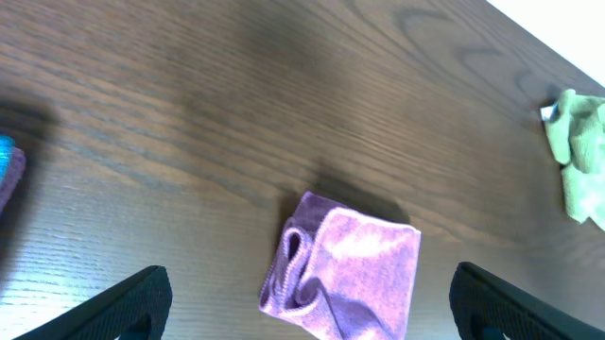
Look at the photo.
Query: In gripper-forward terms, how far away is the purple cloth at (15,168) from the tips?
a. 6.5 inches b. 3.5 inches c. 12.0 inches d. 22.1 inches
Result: b
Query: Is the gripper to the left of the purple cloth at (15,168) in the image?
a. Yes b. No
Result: b
